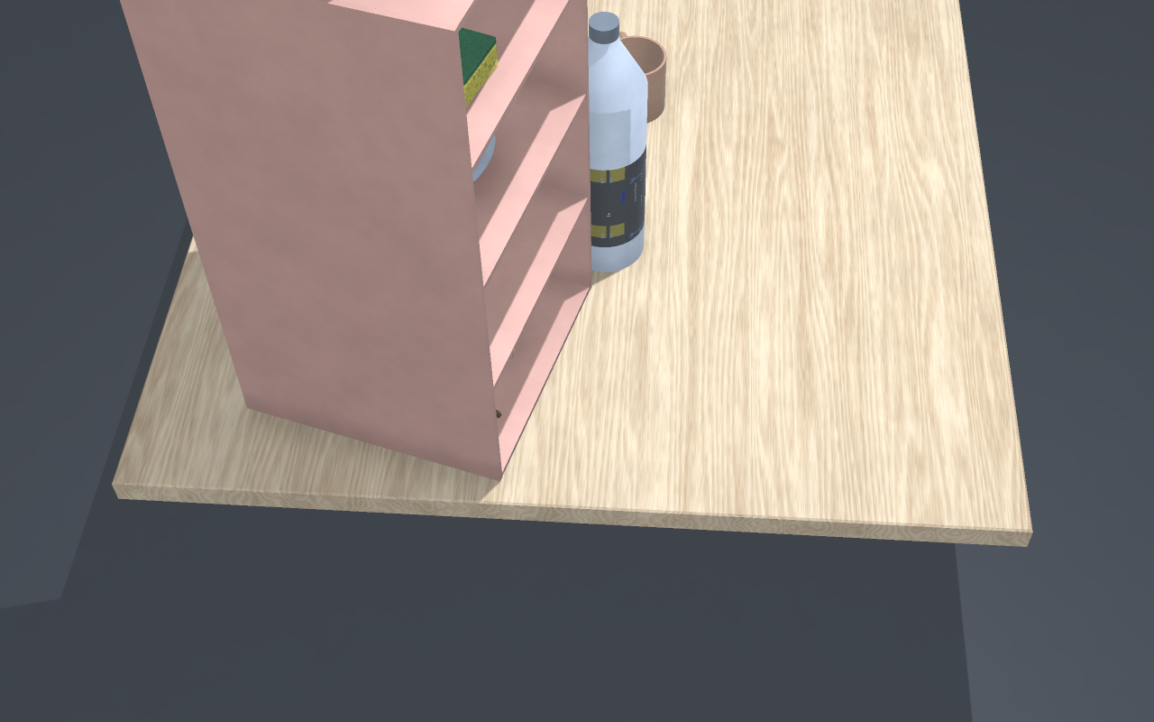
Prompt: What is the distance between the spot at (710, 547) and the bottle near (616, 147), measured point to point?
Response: 86 centimeters

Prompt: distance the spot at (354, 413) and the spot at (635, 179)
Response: 38 centimeters

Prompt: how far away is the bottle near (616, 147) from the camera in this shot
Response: 152 centimeters

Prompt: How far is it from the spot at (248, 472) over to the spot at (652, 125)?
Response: 66 centimeters

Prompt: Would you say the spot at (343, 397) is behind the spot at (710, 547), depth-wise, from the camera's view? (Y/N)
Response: N

